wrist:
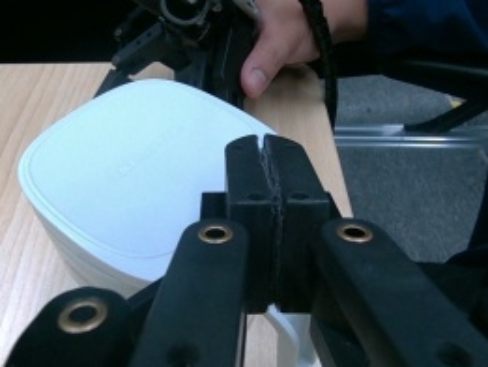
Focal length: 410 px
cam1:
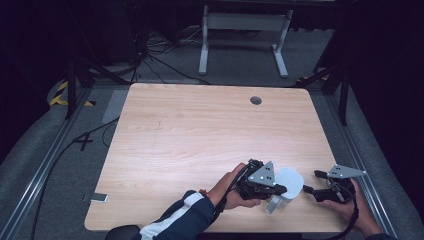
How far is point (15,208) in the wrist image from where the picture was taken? Somewhere near 26.0 cm.
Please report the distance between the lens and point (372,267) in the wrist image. Its depth is about 6.7 cm.
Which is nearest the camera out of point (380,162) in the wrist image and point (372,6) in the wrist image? That would be point (372,6) in the wrist image.
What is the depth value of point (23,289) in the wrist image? 22.3 cm.
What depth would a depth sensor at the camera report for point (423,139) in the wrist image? 129.9 cm, roughly.
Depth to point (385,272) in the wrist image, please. Maybe 6.5 cm.
